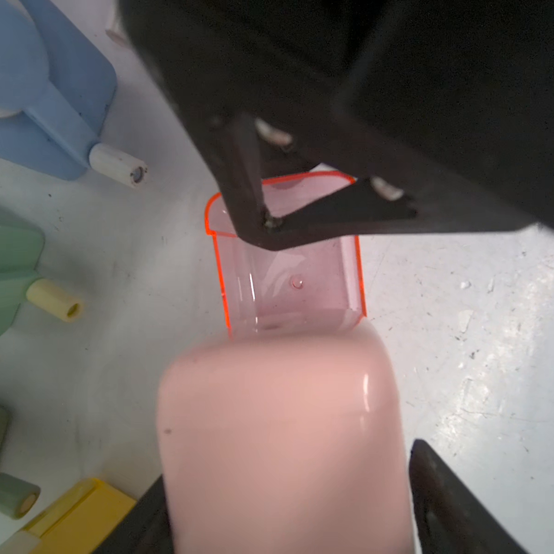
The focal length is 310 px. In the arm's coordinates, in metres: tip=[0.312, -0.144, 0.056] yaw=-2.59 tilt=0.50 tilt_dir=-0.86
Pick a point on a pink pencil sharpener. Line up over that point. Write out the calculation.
Pink pencil sharpener: at (282, 441)
Where the gripper would land: (303, 404)
Error right in the picture ≈ 0.002 m
Error up in the picture ≈ 0.022 m (measured in the arm's xy plane; from this camera angle, the point appears below the landing spot)
Picture right, in the arm's axes = (cos(yaw), sin(yaw)) = (cos(-2.59), sin(-2.59)) = (-0.852, -0.524)
Picture up, in the arm's axes = (-sin(yaw), cos(yaw)) = (0.524, -0.852)
Move = error right * picture right + error up * picture up = 0.002 * (-0.852, -0.524) + 0.022 * (0.524, -0.852) = (0.010, -0.020) m
New position = tip + move = (0.312, -0.144) + (0.010, -0.020) = (0.322, -0.164) m
Length of the move = sqrt(0.010^2 + (-0.020)^2) = 0.022 m
Lined up before the move (within 0.02 m)? 0.022 >= 0.02, so no
